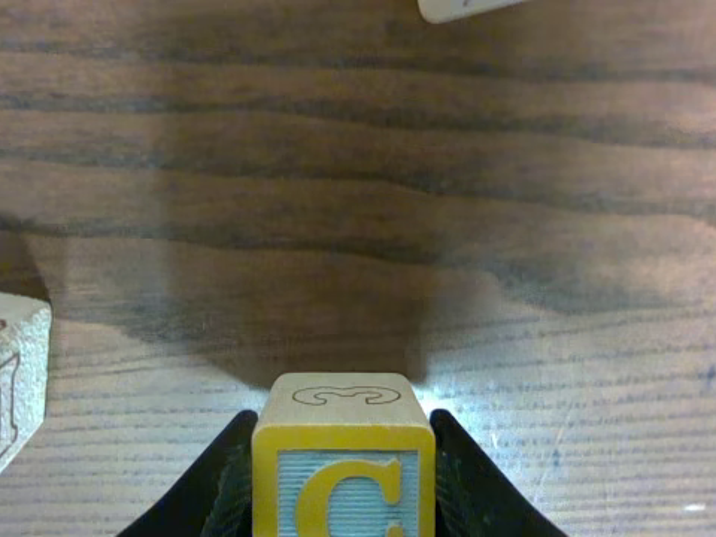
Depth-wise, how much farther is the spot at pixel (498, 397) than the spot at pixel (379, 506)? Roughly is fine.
Looks like 33 millimeters.
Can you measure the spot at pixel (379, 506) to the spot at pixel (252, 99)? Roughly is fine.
My estimate is 75 millimeters.
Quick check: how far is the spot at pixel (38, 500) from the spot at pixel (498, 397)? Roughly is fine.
About 112 millimeters apart.
